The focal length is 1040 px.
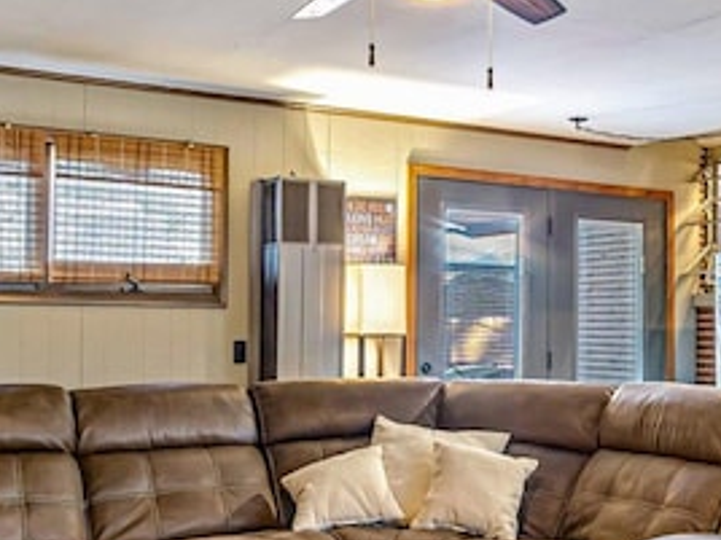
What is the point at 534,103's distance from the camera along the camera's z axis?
17.7 ft

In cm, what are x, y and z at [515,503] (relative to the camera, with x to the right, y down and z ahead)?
(63, 94, 411)

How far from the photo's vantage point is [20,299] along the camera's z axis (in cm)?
486

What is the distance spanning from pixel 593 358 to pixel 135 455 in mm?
3147

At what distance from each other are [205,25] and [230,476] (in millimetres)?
1815

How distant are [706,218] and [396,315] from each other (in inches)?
99.8

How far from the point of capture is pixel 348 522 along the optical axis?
164 inches

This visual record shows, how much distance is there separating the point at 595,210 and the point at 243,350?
2.46 m

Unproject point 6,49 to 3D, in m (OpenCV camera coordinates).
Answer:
(-1.45, -0.90, 4.54)

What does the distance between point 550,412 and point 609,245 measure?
92.8 inches

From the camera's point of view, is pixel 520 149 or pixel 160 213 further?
pixel 520 149

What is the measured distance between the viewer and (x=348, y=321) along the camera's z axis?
5.38 m

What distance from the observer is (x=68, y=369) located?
4976 mm

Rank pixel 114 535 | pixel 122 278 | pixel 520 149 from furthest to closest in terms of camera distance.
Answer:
pixel 520 149
pixel 122 278
pixel 114 535

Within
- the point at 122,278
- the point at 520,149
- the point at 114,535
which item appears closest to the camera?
the point at 114,535

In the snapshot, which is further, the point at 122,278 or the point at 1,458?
the point at 122,278

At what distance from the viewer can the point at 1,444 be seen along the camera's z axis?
13.5 ft

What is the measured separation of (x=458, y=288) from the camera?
236 inches

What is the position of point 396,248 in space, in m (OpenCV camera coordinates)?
(0.21, -0.11, 5.79)

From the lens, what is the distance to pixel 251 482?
14.4ft

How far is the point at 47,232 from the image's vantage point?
491cm

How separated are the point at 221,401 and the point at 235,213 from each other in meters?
1.16

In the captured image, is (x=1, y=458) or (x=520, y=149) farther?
(x=520, y=149)
